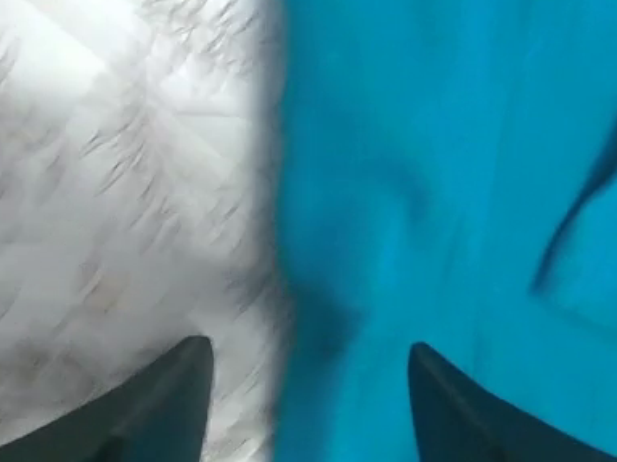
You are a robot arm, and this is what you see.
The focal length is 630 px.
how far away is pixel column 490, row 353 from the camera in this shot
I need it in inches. about 7.8 inches
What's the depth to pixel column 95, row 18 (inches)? about 4.7 inches
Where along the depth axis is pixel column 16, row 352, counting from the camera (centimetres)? about 12.8 centimetres
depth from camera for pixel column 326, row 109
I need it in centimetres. about 14.2 centimetres
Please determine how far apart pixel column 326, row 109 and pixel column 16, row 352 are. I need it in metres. about 0.084 metres
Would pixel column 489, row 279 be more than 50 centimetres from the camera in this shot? no
